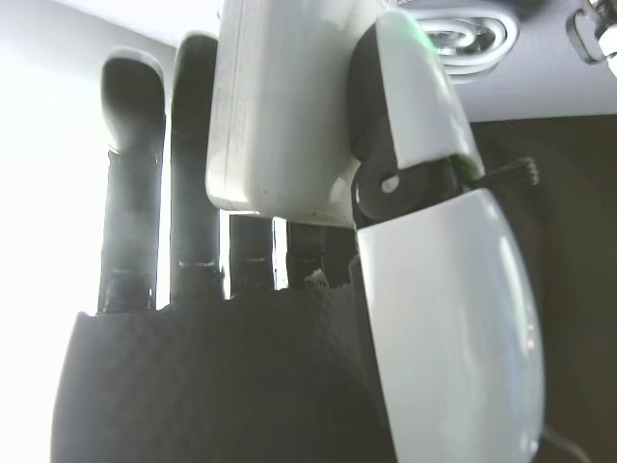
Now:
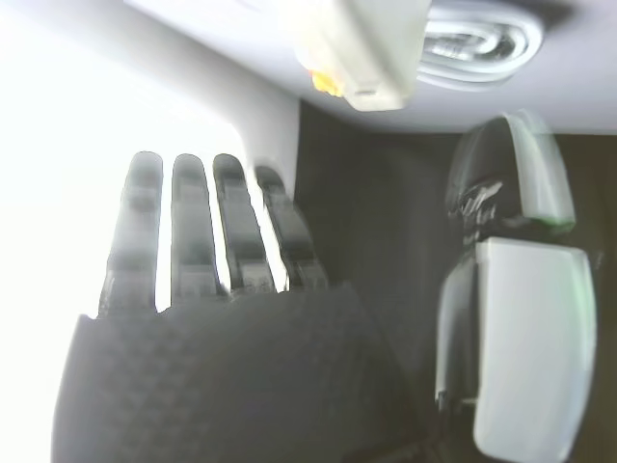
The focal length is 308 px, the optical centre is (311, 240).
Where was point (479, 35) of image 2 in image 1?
[458, 30]
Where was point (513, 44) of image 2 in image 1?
[493, 35]
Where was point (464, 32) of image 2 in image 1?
[443, 29]
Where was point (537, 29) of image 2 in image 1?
[512, 19]
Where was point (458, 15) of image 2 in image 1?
[436, 14]
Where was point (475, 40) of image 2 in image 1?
[456, 36]
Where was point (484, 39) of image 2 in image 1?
[463, 33]
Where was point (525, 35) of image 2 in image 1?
[503, 25]
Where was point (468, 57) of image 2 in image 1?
[451, 51]
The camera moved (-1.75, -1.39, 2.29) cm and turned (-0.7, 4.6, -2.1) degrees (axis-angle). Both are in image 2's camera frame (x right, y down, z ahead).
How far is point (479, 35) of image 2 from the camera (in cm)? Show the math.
In image 1: (458, 30)
Lens distortion: too large to triangulate
Depth ≈ 19.7 cm
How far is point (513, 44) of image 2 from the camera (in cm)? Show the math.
In image 1: (493, 35)
Lens distortion: too large to triangulate
Depth ≈ 20.6 cm
